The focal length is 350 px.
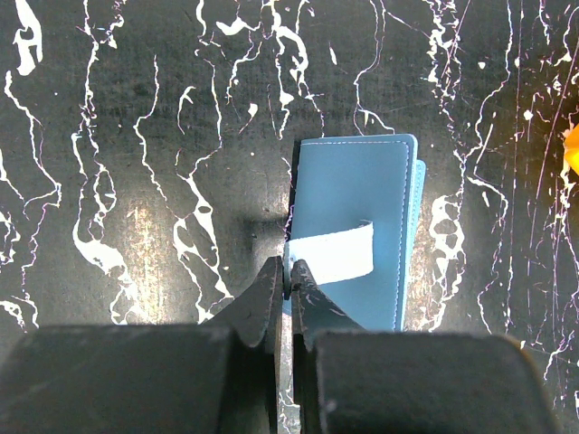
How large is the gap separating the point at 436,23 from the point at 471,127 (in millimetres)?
71

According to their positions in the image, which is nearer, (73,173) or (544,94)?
(73,173)

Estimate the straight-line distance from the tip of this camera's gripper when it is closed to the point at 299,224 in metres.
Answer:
0.07

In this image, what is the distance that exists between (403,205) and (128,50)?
0.17 m

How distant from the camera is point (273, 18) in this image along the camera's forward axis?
20.6 cm

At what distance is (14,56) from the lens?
0.607ft

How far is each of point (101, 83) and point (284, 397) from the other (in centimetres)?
22.0

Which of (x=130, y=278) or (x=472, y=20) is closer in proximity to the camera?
(x=130, y=278)

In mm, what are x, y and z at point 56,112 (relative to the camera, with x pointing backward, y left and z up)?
(-191, 128, 59)

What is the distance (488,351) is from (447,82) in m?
0.24

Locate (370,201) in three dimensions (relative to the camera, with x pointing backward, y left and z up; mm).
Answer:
(-168, -38, 9)

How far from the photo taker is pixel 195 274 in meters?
0.21

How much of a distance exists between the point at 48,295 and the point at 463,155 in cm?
27.1

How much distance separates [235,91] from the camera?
0.21m

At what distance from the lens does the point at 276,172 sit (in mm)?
215

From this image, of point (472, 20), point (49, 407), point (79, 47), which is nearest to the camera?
point (49, 407)

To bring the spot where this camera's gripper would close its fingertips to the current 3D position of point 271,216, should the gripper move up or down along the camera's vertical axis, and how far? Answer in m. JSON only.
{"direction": "up", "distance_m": 0.022}

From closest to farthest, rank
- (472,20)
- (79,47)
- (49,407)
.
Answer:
(49,407), (79,47), (472,20)

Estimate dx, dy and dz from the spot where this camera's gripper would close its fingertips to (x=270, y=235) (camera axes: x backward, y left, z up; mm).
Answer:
(-68, 11, 10)

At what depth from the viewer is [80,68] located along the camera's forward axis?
191 millimetres

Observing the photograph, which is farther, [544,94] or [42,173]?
[544,94]

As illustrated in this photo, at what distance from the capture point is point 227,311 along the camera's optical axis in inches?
3.46

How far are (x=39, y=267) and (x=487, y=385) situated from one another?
0.23m

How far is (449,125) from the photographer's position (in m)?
0.23

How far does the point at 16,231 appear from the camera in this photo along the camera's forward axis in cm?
19.3

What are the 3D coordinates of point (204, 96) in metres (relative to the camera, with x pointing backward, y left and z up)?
(-0.204, 0.050, 0.072)

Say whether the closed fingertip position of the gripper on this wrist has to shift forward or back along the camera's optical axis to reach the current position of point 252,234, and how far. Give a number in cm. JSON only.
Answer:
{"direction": "forward", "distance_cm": 6.6}
